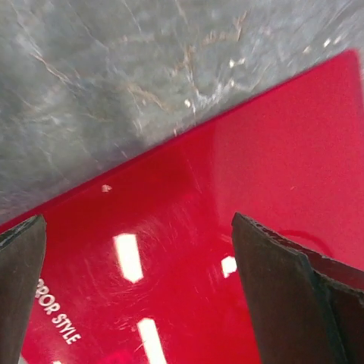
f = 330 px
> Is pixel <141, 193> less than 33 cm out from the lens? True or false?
True.
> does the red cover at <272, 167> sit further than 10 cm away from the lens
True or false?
True.
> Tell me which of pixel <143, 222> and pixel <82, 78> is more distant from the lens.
pixel <143, 222>
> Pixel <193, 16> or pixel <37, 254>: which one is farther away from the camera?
pixel <193, 16>
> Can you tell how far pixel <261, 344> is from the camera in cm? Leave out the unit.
11.9
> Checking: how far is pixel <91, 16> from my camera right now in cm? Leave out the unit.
14.2
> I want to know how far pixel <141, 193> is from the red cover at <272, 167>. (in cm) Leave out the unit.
8.2
